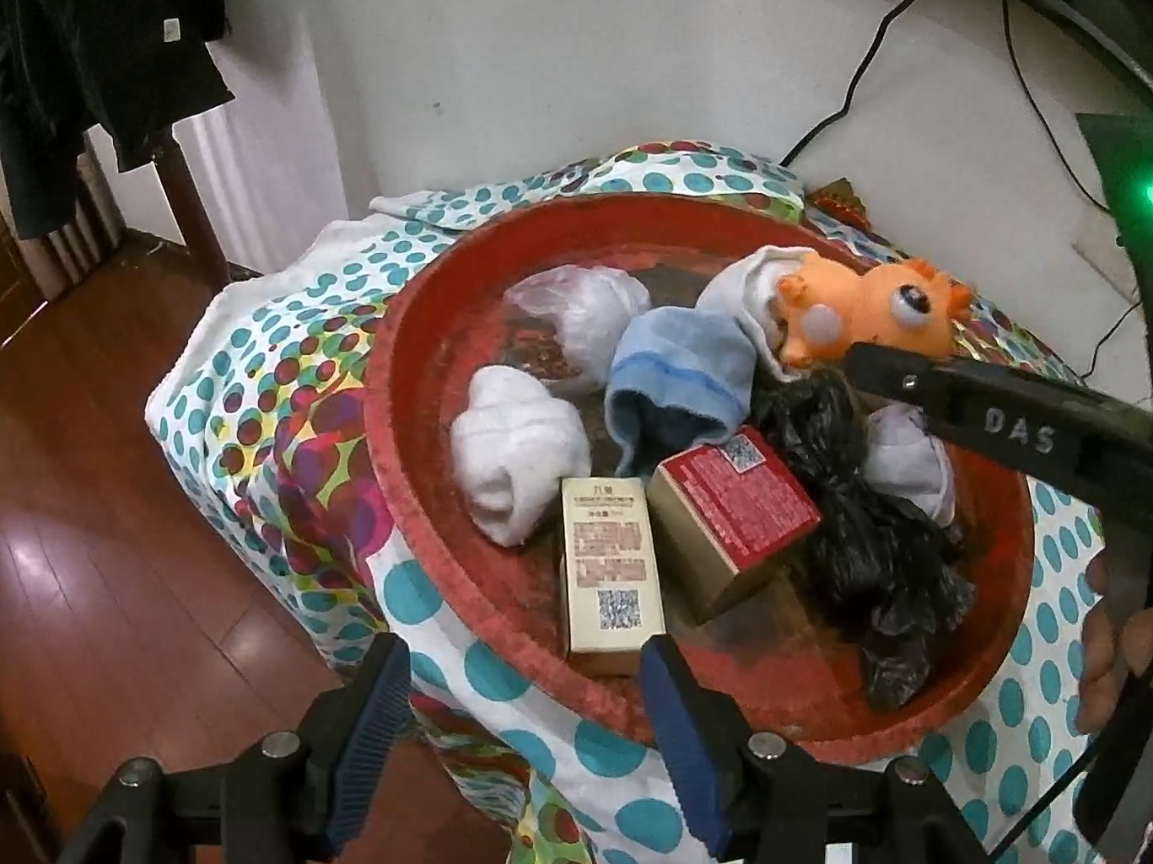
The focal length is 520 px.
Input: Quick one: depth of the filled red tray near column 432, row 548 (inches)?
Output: 5.9 in
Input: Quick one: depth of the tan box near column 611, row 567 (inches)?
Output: 6.2 in
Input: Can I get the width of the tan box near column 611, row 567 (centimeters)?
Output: 3.0 cm
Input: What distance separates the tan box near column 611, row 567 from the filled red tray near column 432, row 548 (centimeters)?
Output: 5.5 cm
